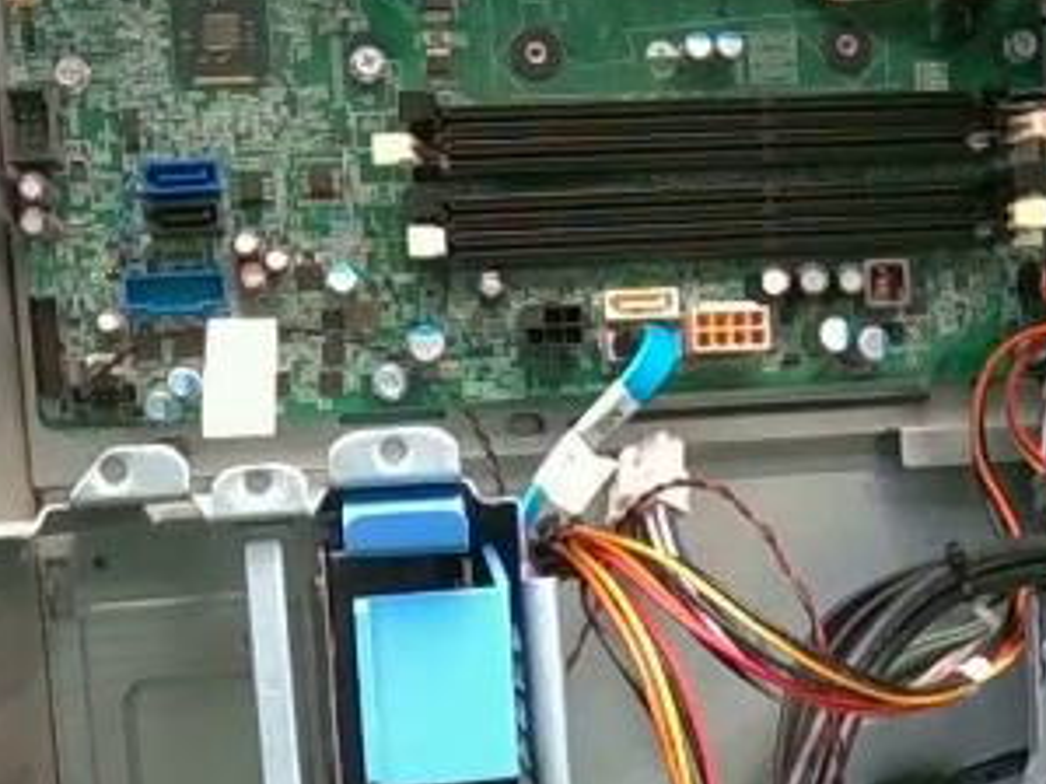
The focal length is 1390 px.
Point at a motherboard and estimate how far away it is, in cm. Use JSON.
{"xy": [435, 61], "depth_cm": 31.3}
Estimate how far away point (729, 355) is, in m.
0.32
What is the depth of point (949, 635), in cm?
30.9
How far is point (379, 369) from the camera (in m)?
0.32
